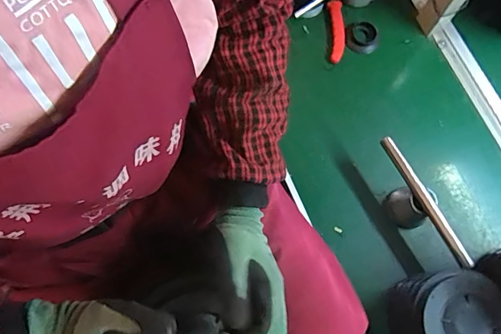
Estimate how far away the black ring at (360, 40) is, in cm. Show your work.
Opposite edges: (362, 21), (362, 54)
True size: about 5.6 cm
Apparent size = 54 - 21 = 33 px
Focal length: about 410 px
Distance from the camera = focal length * true size / apparent size = 410 * 5.6 / 33 = 69.6 cm
